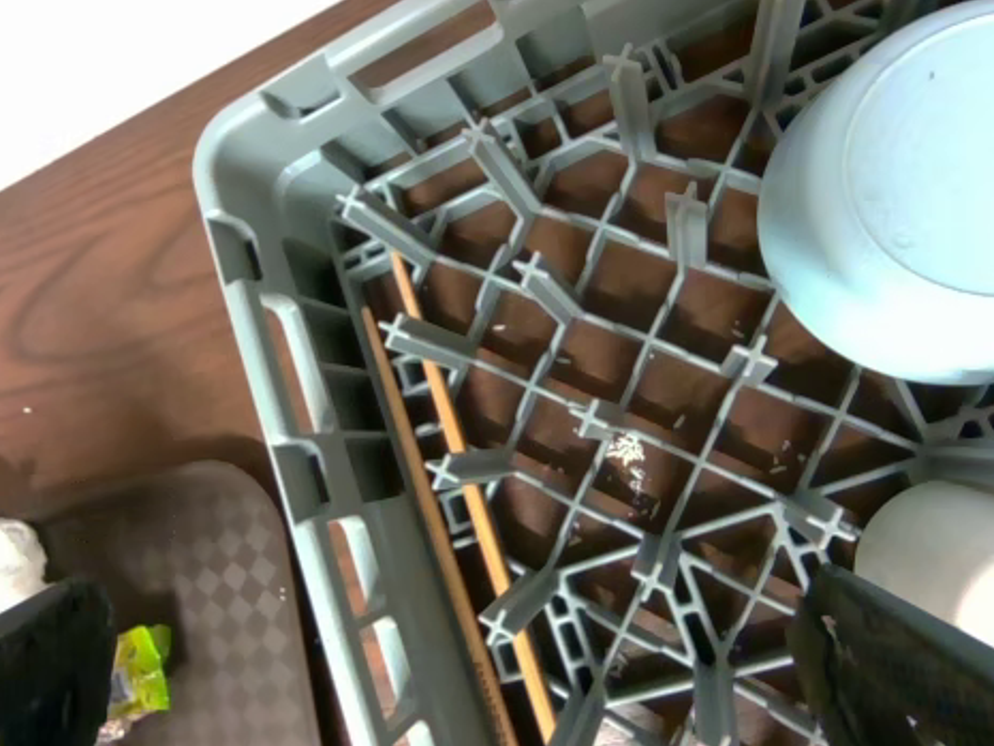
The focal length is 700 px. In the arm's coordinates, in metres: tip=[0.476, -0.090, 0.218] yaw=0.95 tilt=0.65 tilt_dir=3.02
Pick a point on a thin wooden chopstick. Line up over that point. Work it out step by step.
Thin wooden chopstick: pixel (537, 689)
Where the gripper would land: (615, 522)
Error right in the image ~ -0.033 m
Error up in the image ~ -0.069 m
Image right, in the arm's axes = (cos(yaw), sin(yaw)) = (cos(0.95), sin(0.95)) = (0.582, 0.813)
Image up, in the arm's axes = (-sin(yaw), cos(yaw)) = (-0.813, 0.582)
Move = error right * image right + error up * image up = -0.033 * (0.582, 0.813) + (-0.069) * (-0.813, 0.582) = (0.037, -0.067) m
New position = tip + move = (0.476, -0.090) + (0.037, -0.067) = (0.513, -0.157) m
Distance to move = sqrt(0.037**2 + (-0.067)**2) = 0.077 m
Lined up before moving (within 0.02 m)? 0.077 >= 0.02, so no
